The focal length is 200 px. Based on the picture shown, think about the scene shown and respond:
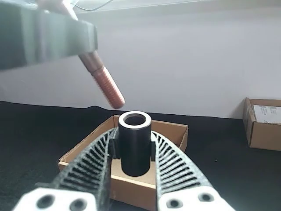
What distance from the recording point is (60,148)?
0.403m

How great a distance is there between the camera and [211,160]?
33.4cm

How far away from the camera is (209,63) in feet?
1.383

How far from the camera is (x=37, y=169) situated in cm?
34.9

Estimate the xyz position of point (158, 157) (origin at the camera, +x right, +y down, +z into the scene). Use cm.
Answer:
(1.0, 2.8, 10.3)

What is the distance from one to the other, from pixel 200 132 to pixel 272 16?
0.250 metres

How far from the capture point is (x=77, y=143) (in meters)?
0.415

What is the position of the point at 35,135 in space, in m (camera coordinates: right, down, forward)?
(-0.237, 0.076, 0.463)

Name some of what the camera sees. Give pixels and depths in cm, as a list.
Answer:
- black cylindrical sleeve (134, 150): 11.5 cm

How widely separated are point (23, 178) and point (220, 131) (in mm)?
376

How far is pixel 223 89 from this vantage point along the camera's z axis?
17.06 inches

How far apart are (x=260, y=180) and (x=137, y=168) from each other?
244 millimetres

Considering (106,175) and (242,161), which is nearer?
(106,175)

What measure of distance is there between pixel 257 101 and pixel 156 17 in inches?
10.68

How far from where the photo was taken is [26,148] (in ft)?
1.369

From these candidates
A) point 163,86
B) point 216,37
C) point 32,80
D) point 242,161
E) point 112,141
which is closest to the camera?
point 112,141

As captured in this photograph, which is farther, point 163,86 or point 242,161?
point 163,86

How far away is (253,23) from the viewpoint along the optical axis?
367mm
